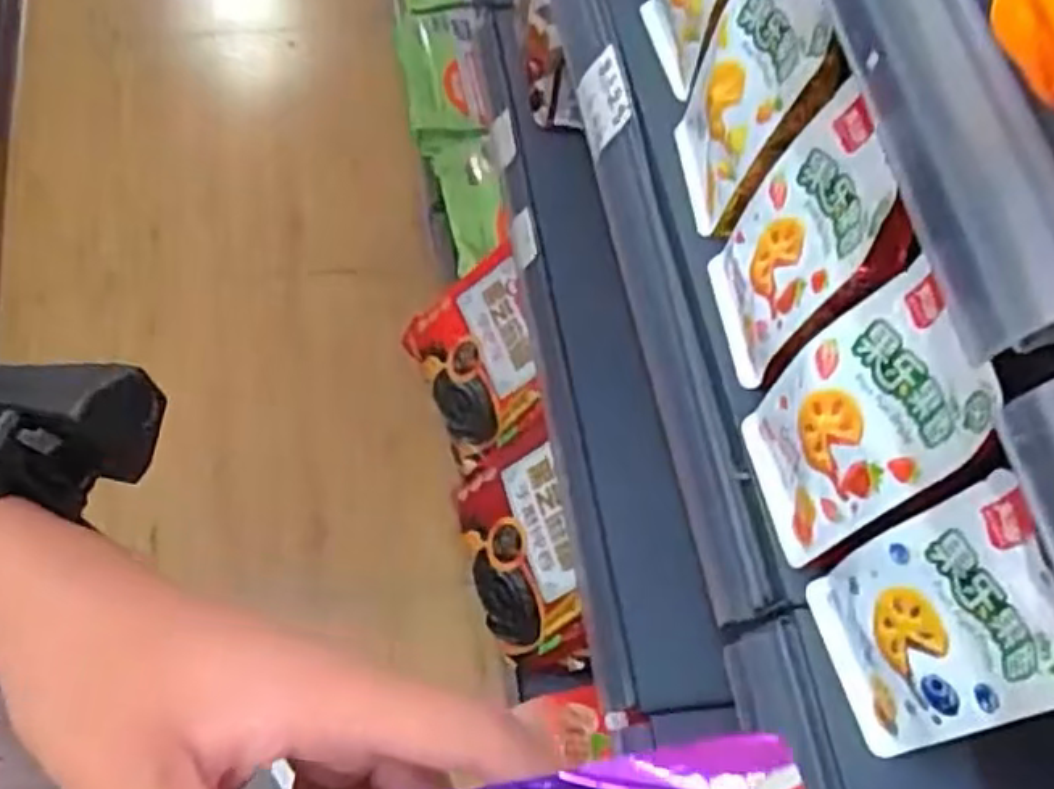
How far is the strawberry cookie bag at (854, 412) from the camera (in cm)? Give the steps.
Edges: (765, 511), (990, 367)
Actual size ≈ 13.7 cm
Size in the image = √((990 − 765)² + (511 − 367)²) = 267 px
Focal length ≈ 930 px
Depth = focal length × actual size ÷ size in the image = 930 × 13.7 ÷ 267 = 47.7 cm
